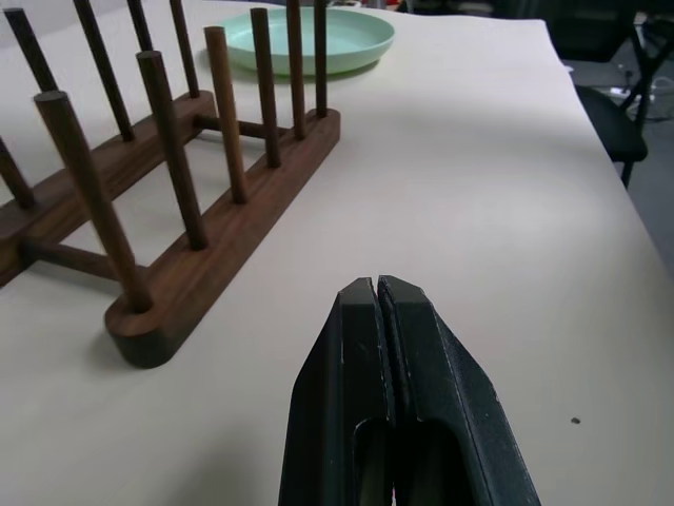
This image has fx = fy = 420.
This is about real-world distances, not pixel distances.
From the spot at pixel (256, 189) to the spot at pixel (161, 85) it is 0.084 metres.
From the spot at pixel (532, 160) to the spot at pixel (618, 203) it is 0.059 metres.
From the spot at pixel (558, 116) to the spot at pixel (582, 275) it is 0.196 metres.
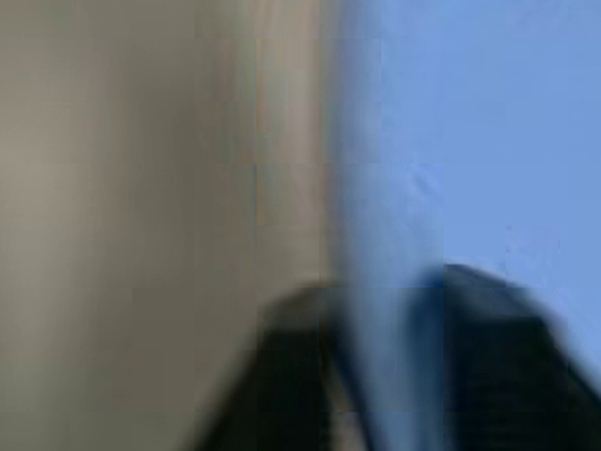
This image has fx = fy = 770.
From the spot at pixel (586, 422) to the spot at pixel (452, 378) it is 0.013 metres.
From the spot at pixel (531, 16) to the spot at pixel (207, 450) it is 0.089 metres.
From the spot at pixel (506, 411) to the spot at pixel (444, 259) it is 0.028 metres.
